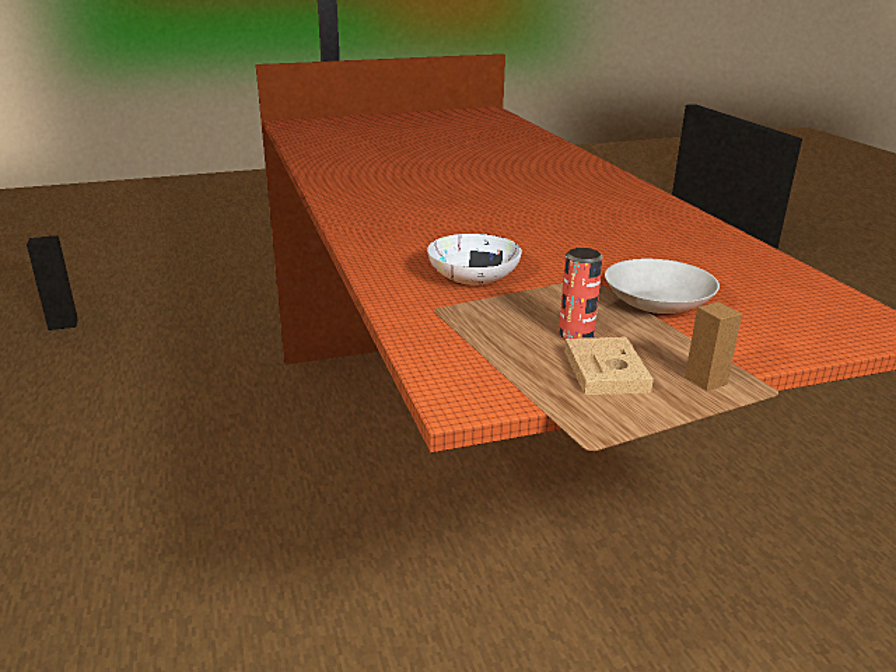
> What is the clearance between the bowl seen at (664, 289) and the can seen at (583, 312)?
Roughly 3.1in
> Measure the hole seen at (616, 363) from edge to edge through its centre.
Roughly 1.2in
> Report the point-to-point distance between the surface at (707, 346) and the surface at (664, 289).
Roughly 12.6in
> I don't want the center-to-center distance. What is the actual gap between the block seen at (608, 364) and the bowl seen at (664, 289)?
Roughly 3.9in
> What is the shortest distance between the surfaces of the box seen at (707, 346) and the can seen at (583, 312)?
Roughly 5.9in
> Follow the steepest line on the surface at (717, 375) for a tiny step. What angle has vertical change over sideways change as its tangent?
Roughly 90 deg
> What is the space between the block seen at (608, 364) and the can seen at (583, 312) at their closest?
Roughly 0.8in
